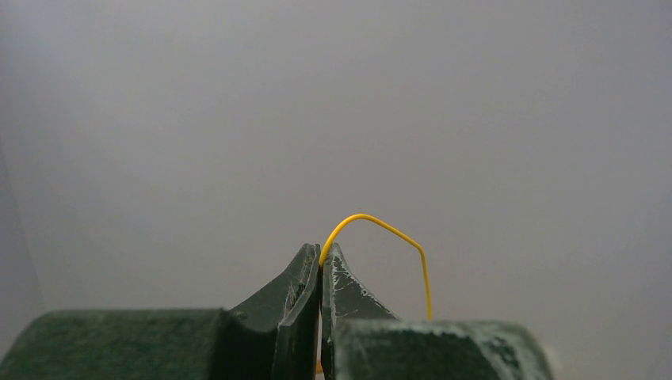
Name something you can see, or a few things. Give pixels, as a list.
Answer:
- yellow cable [372, 219]

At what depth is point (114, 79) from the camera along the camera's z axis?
46.8cm

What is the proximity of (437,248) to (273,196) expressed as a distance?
0.946 feet

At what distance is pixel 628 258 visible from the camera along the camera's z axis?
635 millimetres

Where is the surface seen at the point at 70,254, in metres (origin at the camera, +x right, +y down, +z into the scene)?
(-0.426, 0.096, 0.530)

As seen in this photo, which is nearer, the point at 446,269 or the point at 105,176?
the point at 105,176

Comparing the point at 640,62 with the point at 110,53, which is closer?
the point at 110,53

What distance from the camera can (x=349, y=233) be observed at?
1.817 ft

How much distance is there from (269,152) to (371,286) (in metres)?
0.285

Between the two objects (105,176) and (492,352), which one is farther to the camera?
(105,176)

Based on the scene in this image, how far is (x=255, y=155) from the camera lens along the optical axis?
51.3 centimetres

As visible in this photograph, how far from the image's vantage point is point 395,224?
56.0 cm

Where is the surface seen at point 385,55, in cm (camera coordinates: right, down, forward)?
(6.4, -20.0, 49.0)

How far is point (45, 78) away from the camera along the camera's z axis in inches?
18.16

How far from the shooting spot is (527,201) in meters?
0.574

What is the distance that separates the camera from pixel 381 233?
0.561m

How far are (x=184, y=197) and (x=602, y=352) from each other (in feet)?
2.844

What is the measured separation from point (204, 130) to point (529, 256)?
1.925 ft
